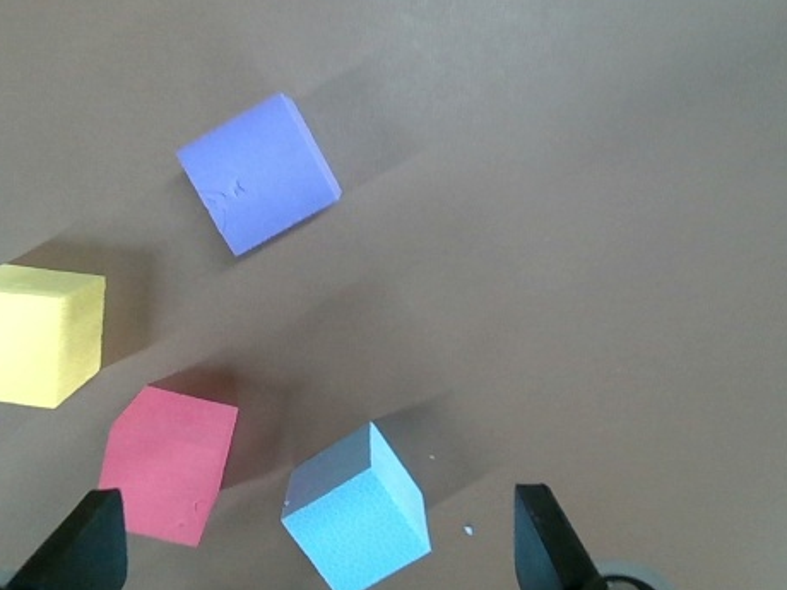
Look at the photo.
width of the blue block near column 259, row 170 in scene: 0.06m
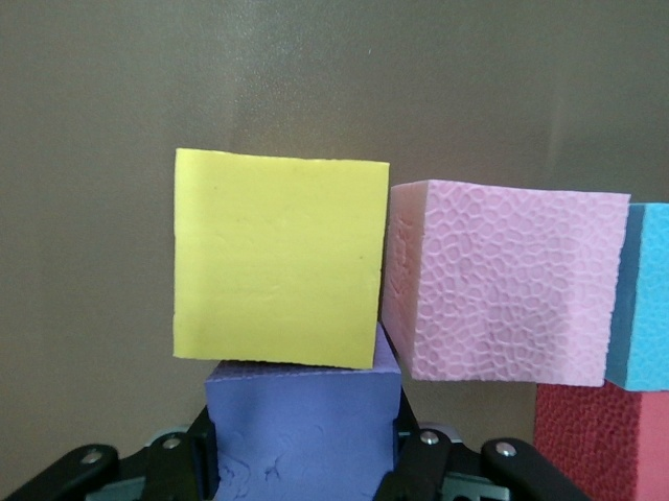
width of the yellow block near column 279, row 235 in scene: 0.06m
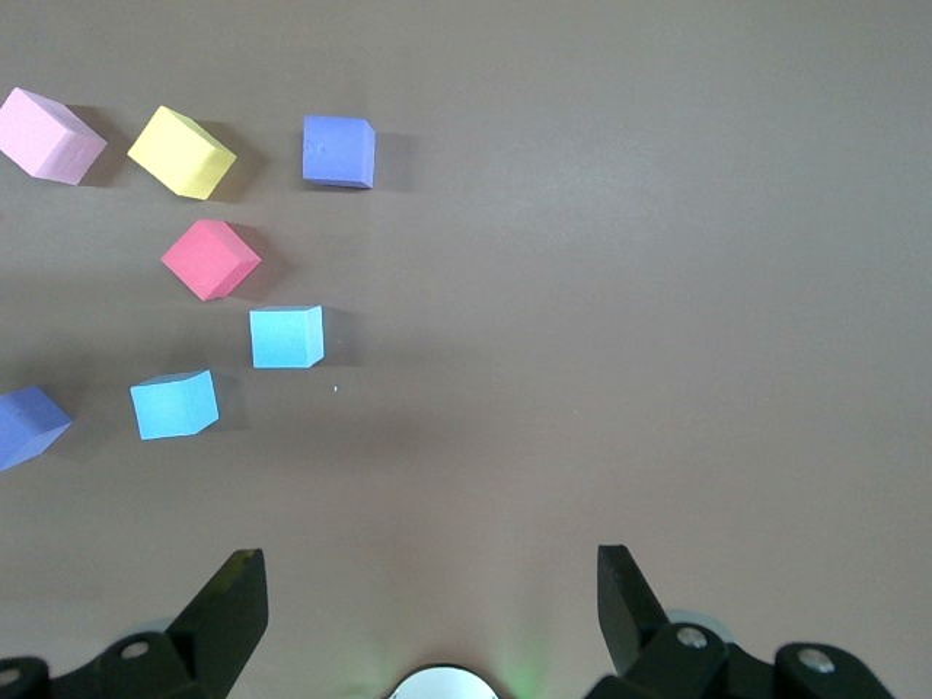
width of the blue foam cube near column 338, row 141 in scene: 0.07m
